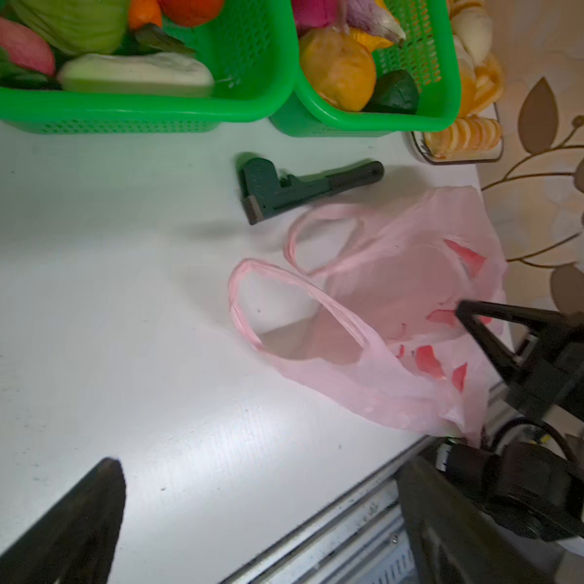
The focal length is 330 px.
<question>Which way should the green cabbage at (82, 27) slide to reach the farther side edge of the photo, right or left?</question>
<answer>right</answer>
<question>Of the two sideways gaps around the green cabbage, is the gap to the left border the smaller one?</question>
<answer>yes</answer>
